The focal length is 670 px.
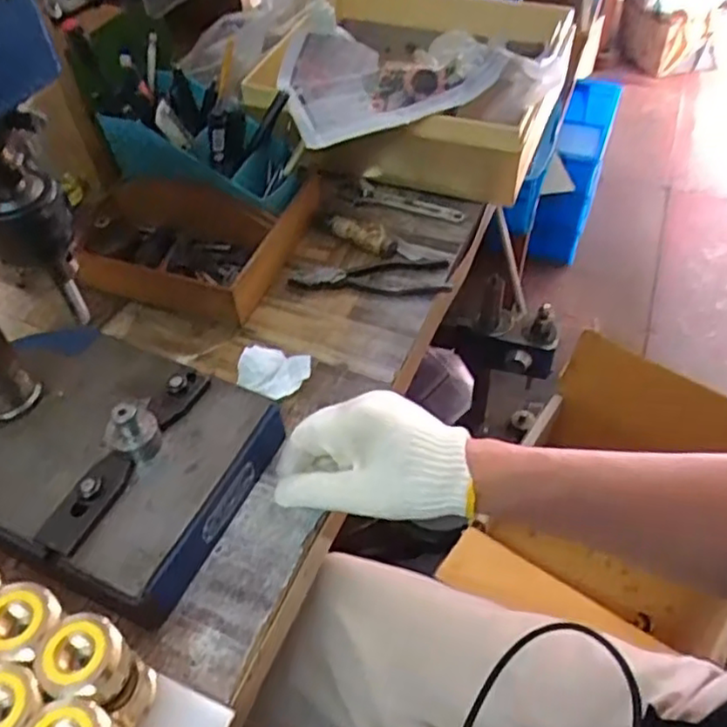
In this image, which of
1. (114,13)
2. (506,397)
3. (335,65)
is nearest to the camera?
(114,13)

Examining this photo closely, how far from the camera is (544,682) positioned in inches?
20.11

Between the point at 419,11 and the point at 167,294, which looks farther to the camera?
the point at 419,11

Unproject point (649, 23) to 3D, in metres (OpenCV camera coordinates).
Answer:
(0.935, -1.108, 2.173)

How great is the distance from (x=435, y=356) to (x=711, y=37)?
5.833 feet

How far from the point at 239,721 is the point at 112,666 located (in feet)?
0.313

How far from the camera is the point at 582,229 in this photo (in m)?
1.634

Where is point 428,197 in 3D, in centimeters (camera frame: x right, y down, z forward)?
(7.1, -18.0, 72.3)

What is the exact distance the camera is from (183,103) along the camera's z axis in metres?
0.662

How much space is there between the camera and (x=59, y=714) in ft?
1.074

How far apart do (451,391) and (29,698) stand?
1.049 meters

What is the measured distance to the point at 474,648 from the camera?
55.1cm

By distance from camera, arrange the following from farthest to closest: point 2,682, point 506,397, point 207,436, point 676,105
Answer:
1. point 676,105
2. point 506,397
3. point 207,436
4. point 2,682

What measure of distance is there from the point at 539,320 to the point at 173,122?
640 millimetres

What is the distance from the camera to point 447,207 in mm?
719

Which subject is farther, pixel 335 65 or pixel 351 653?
pixel 335 65

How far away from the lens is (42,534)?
0.432 m

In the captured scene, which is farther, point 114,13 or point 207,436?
point 114,13

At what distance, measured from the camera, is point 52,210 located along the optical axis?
330 mm

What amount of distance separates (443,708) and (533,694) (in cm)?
7.7

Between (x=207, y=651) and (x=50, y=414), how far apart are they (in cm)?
21.6

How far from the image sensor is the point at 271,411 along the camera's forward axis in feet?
1.683

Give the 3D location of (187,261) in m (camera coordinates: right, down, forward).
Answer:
(-0.173, -0.101, 0.656)
